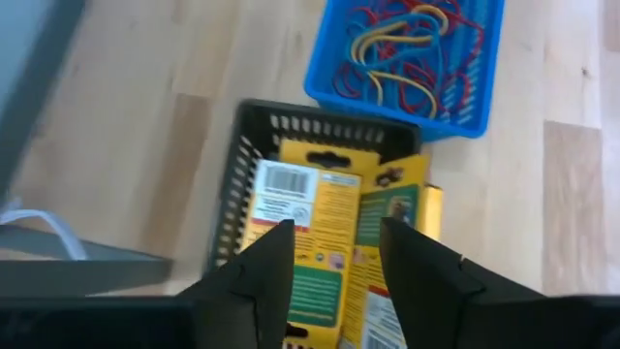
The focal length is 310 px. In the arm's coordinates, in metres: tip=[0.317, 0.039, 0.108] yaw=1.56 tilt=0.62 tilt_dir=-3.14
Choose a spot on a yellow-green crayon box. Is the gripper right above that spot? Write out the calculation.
Yellow-green crayon box: at (311, 195)
Going straight down, the gripper lands at: (330, 247)
Error right in the picture ≈ -0.012 m
Error up in the picture ≈ 0.034 m
Picture right, in the arm's axes = (cos(yaw), sin(yaw)) = (cos(1.56), sin(1.56)) = (0.011, 1.000)
Picture up, in the arm's axes = (-sin(yaw), cos(yaw)) = (-1.000, 0.011)
Move = error right × picture right + error up × picture up = -0.012 × (0.011, 1.000) + 0.034 × (-1.000, 0.011) = (-0.034, -0.012) m
Target = tip + move = (0.317, 0.039) + (-0.034, -0.012) = (0.283, 0.027) m
Distance to move = √((-0.034)² + (-0.012)²) = 0.036 m
Lined up (within 0.02 m)? 0.036 ≥ 0.02, so no
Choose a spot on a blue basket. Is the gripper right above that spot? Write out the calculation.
Blue basket: at (463, 124)
Going straight down, the gripper lands at: (330, 247)
Error right in the picture ≈ 0.086 m
Error up in the picture ≈ 0.076 m
Picture right, in the arm's axes = (cos(yaw), sin(yaw)) = (cos(1.56), sin(1.56)) = (0.011, 1.000)
Picture up, in the arm's axes = (-sin(yaw), cos(yaw)) = (-1.000, 0.011)
Move = error right × picture right + error up × picture up = 0.086 × (0.011, 1.000) + 0.076 × (-1.000, 0.011) = (-0.075, 0.087) m
Target = tip + move = (0.317, 0.039) + (-0.075, 0.087) = (0.242, 0.126) m
Distance to move = √((-0.075)² + 0.087²) = 0.115 m
Lined up (within 0.02 m)? 0.115 ≥ 0.02, so no
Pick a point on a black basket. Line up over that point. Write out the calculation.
Black basket: at (269, 121)
Going straight down, the gripper lands at: (330, 247)
Error right in the picture ≈ -0.039 m
Error up in the picture ≈ 0.079 m
Picture right, in the arm's axes = (cos(yaw), sin(yaw)) = (cos(1.56), sin(1.56)) = (0.011, 1.000)
Picture up, in the arm's axes = (-sin(yaw), cos(yaw)) = (-1.000, 0.011)
Move = error right × picture right + error up × picture up = -0.039 × (0.011, 1.000) + 0.079 × (-1.000, 0.011) = (-0.079, -0.038) m
Target = tip + move = (0.317, 0.039) + (-0.079, -0.038) = (0.238, 0.001) m
Distance to move = √((-0.079)² + (-0.038)²) = 0.088 m
Lined up to begin with (within 0.02 m)? 0.088 ≥ 0.02, so no
